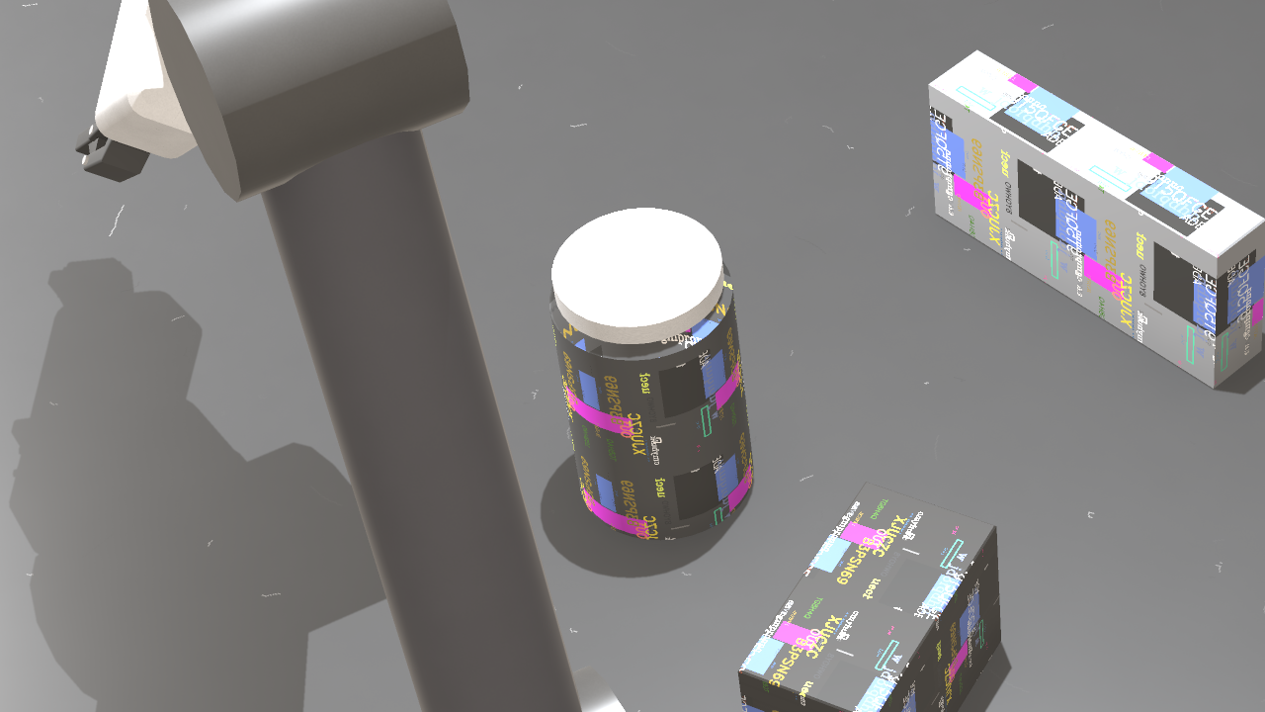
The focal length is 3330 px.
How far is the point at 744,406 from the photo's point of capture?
1.58 metres

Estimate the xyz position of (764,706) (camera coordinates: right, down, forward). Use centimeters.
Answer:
(5.7, 15.2, 144.7)

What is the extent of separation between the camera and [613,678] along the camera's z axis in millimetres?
1547

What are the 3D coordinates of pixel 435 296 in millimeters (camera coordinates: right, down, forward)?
(-71, -21, 1198)

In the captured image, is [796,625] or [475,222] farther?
[475,222]

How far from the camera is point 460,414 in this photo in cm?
122.2

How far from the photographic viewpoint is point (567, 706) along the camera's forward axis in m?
1.31

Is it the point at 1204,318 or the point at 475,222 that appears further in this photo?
the point at 475,222

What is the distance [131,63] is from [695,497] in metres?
0.34

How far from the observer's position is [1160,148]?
1762mm

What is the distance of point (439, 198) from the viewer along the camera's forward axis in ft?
3.94

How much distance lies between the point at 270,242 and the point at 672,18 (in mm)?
270

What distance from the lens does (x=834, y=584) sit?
4.813 ft

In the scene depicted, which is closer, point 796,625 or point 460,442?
point 460,442

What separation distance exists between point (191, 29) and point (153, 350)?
0.63 metres

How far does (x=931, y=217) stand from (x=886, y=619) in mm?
352

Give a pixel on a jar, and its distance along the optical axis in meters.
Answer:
(651, 373), 1.516 meters

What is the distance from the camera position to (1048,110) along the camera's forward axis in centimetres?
165.8
